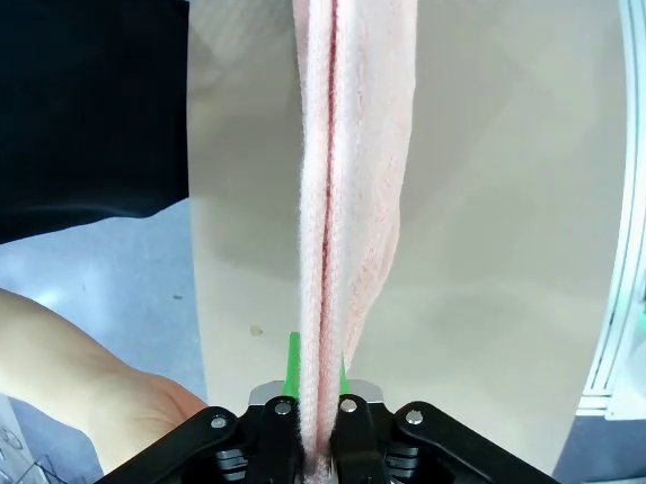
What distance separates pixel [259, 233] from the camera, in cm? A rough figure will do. 56 centimeters
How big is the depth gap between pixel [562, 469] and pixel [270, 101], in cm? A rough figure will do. 89 centimeters
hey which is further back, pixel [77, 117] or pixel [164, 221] pixel [164, 221]
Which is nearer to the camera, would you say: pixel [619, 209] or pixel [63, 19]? pixel [63, 19]
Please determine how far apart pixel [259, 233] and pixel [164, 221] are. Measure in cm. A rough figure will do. 122 centimeters
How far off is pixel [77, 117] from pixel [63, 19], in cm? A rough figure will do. 12 centimeters
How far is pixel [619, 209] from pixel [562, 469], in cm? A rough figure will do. 160 centimeters
